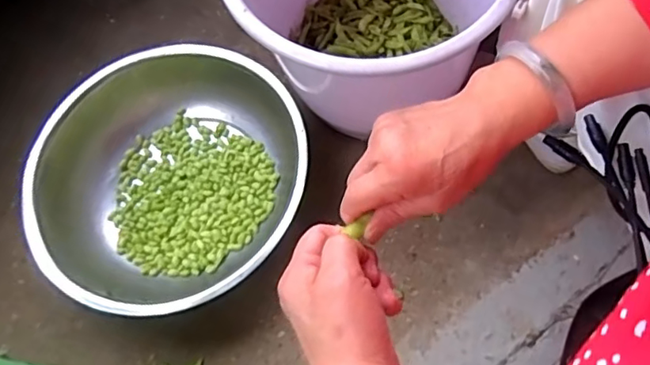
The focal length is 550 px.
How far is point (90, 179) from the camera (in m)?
0.708
